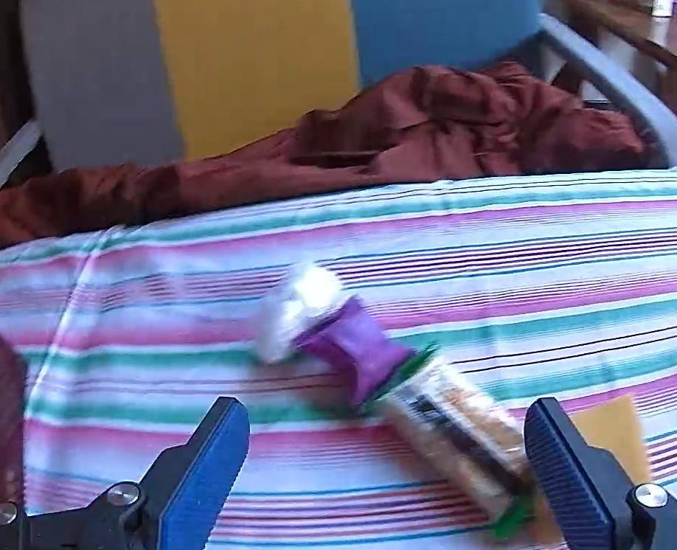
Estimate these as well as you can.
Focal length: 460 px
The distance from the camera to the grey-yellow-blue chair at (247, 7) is 73 centimeters.
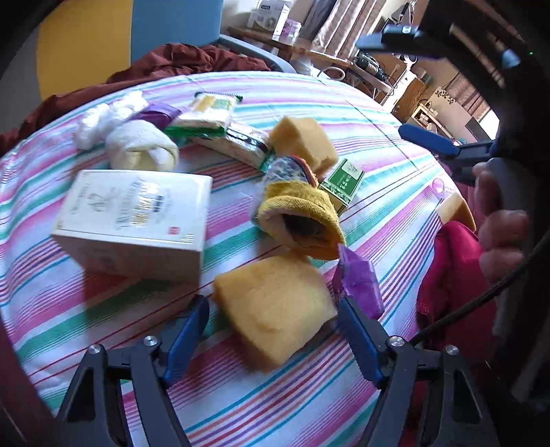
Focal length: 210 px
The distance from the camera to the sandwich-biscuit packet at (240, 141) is 18 centimeters.
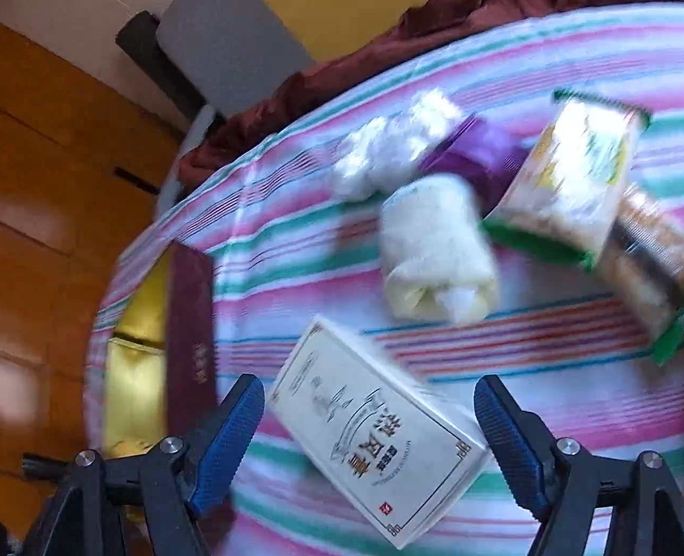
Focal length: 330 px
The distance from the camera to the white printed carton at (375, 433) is 11 centimeters.
